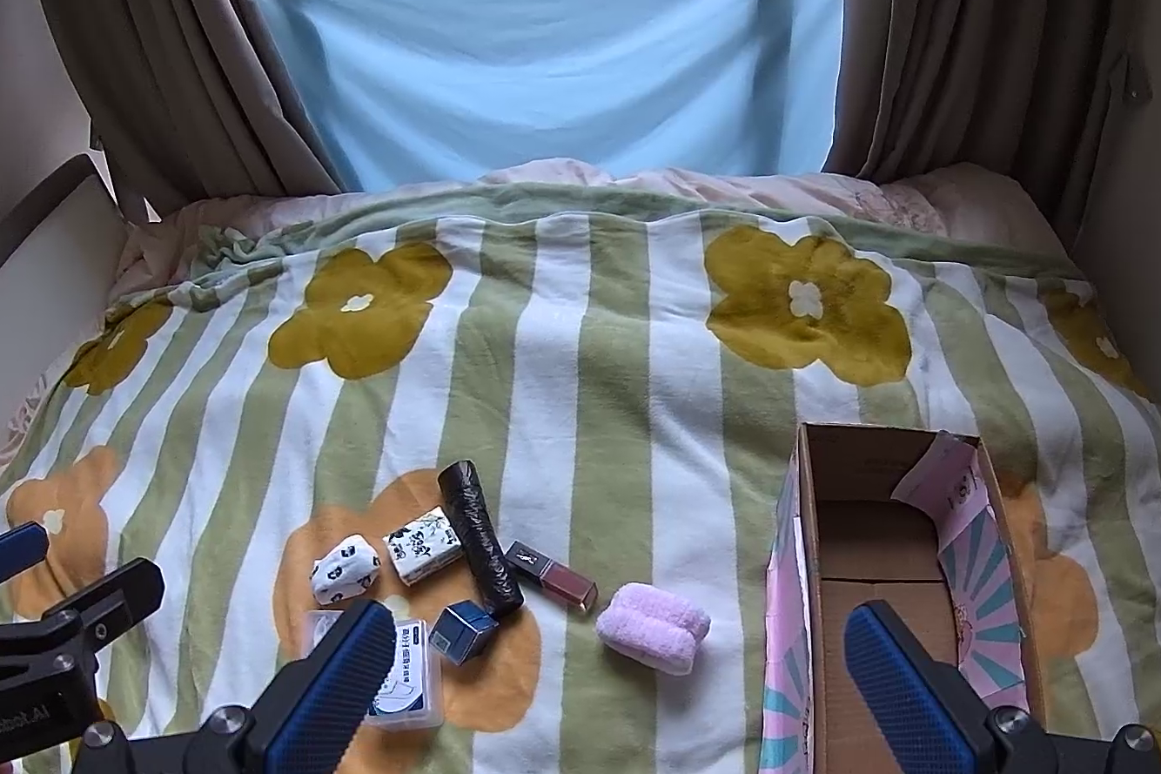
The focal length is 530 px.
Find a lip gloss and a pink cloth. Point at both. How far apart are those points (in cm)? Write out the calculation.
Lip gloss: at (555, 579), depth ≈ 43.2 cm
Pink cloth: at (652, 626), depth ≈ 37.5 cm
Gap across the image ≈ 8.0 cm
Depth gap = 43.2 - 37.5 = 5.7 cm
Distance = √(gap across the image² + depth gap²) = √(8.0² + 5.7²) = 9.8 cm
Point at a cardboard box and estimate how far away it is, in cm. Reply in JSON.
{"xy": [879, 512], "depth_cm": 45.1}
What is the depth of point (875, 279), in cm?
57.4
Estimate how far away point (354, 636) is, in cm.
9.9
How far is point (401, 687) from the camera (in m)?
0.359
